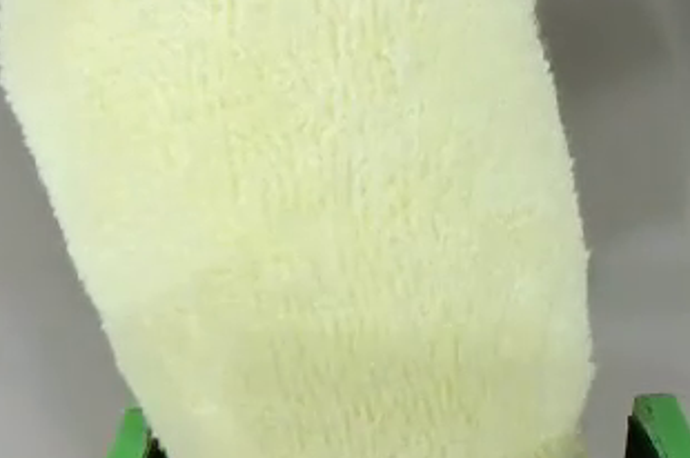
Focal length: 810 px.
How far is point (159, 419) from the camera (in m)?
0.109
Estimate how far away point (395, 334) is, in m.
0.098
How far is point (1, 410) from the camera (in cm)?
17.4
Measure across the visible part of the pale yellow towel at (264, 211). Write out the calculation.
Physical size ≈ 6.7 cm
Endpoints: (63, 234), (572, 176)
Apparent size = sqrt((572 - 63)^2 + (234 - 176)^2) = 512 px
